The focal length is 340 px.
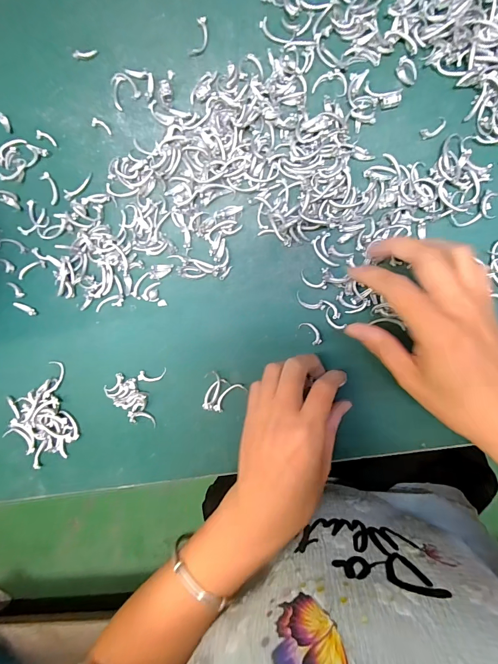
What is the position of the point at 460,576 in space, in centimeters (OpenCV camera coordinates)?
(12.7, 14.7, 20.1)

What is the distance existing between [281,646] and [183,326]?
0.720 feet

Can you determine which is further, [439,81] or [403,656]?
[439,81]

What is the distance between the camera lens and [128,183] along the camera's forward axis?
0.966ft

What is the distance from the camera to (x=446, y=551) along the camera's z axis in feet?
0.747

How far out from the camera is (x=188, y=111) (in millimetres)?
288

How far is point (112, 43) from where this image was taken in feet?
0.974

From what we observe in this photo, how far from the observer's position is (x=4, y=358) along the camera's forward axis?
1.015 feet

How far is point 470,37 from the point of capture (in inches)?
10.00

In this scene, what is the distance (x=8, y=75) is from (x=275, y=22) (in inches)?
9.79

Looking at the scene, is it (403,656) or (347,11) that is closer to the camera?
(403,656)

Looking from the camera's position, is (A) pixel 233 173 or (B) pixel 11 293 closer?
(A) pixel 233 173

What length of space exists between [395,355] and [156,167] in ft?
0.813

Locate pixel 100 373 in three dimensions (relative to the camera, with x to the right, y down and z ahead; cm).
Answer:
(-13.4, 3.7, 30.2)

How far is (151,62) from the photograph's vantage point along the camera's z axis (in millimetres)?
293

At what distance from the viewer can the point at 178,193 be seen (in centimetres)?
28.5

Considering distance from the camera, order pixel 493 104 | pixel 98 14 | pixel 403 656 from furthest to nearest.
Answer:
1. pixel 98 14
2. pixel 493 104
3. pixel 403 656

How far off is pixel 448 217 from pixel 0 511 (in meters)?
1.565

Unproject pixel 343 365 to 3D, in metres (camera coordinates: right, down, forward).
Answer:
(0.079, 0.028, 0.279)

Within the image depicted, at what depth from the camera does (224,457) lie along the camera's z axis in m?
0.284

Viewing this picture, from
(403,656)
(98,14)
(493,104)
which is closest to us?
(403,656)

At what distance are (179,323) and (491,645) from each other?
27.2cm

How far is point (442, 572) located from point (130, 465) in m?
0.243
